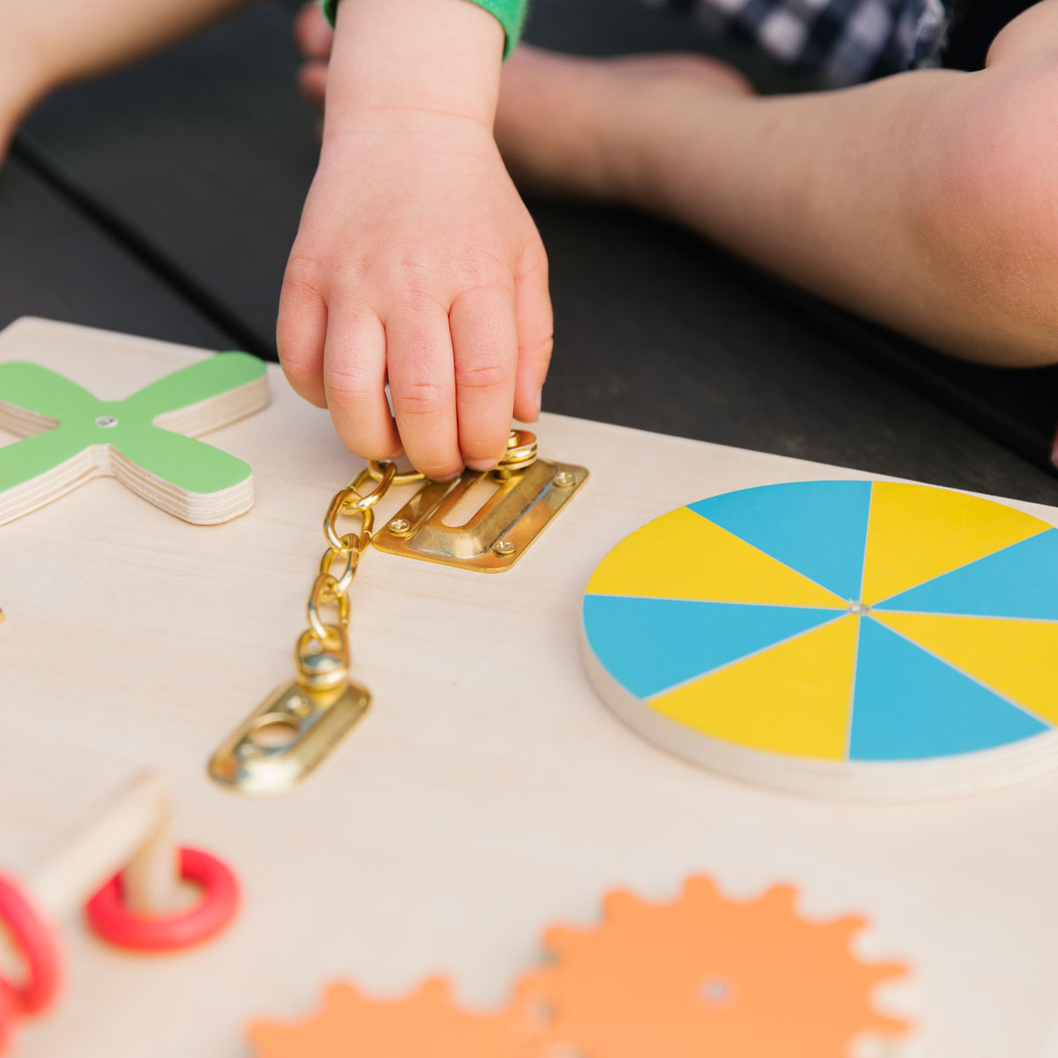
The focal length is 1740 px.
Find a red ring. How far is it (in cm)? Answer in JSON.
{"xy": [176, 924], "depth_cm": 27.3}
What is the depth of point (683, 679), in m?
0.315
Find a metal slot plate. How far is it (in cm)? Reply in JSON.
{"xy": [487, 525], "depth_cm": 36.5}
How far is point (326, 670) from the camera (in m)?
0.317
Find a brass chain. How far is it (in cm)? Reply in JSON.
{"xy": [347, 552], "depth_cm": 35.5}
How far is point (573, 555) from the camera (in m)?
0.360
